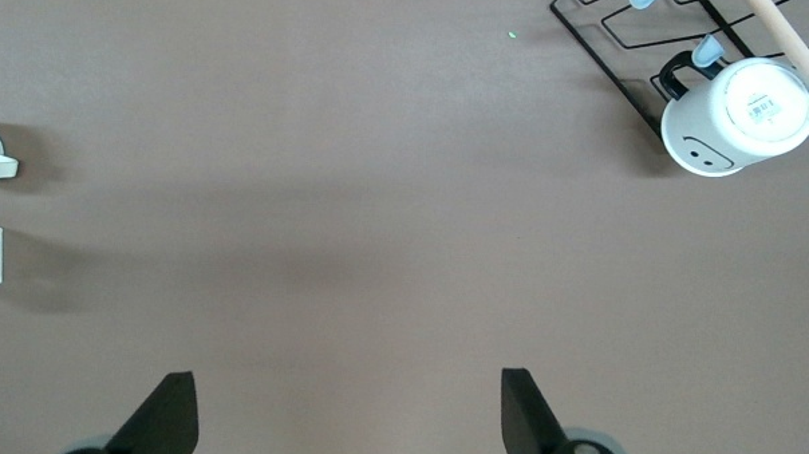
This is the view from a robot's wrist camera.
**Question:** how much sideways and how much vertical for the gripper to target the cup at (745, 115)
1: right: 32.1 cm, then up: 9.1 cm 2: right: 32.1 cm, then down: 9.1 cm 3: left: 32.1 cm, then down: 9.1 cm 4: left: 32.1 cm, then up: 9.1 cm
**Answer:** 1

**Question:** What forward distance along the gripper's axis separates the fingertips from the cup at (745, 115)?
1: 46.7 cm 2: 77.2 cm 3: 28.2 cm 4: 127.7 cm
**Answer:** 3

